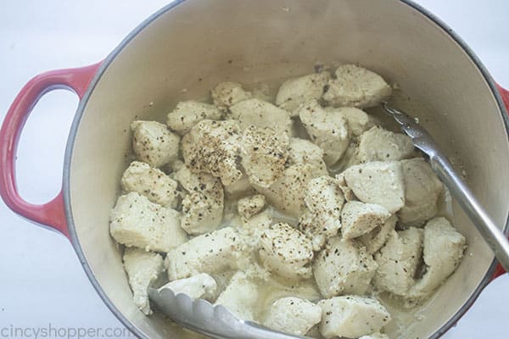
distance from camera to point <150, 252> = 53.2 centimeters.
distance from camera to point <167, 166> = 57.2 centimeters.
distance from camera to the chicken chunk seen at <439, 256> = 52.0 centimeters.
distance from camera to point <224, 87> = 58.2 centimeters.
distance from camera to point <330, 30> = 56.0 centimeters.
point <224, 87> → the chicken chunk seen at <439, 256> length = 17.7 centimeters.
